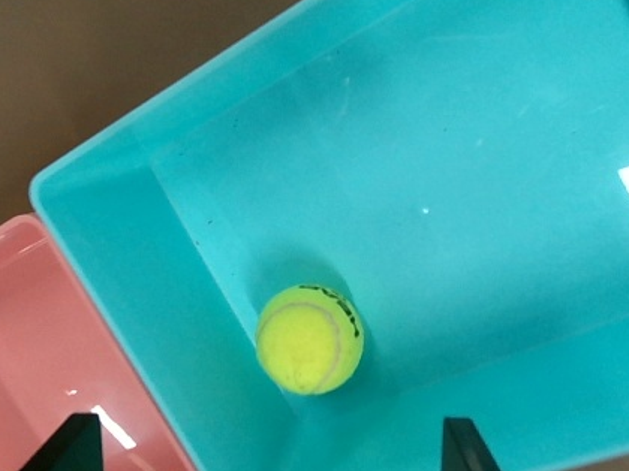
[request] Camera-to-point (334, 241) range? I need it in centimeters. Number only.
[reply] 37
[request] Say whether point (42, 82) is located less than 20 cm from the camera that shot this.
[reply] No
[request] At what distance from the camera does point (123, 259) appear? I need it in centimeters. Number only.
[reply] 33
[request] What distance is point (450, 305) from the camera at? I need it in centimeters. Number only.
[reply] 36
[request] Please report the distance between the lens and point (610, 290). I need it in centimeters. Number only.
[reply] 34
